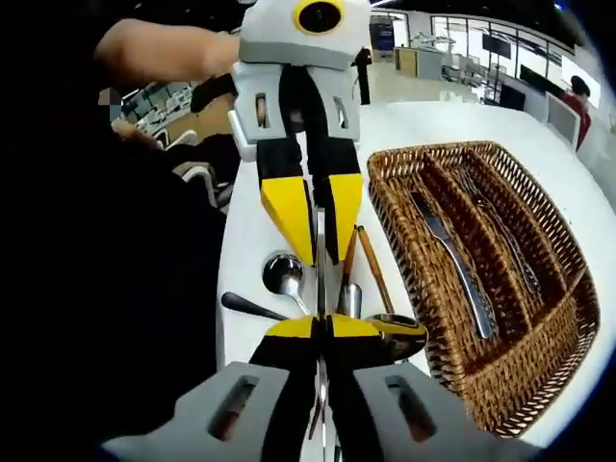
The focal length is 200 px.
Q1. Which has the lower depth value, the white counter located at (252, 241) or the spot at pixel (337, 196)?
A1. spot at pixel (337, 196)

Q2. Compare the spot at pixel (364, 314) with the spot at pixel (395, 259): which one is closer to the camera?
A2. spot at pixel (364, 314)

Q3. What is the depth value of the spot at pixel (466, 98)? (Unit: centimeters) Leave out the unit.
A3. 249.4

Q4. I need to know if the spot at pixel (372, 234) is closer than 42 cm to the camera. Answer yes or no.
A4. Yes.

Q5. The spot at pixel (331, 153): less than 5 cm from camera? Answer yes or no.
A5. No.

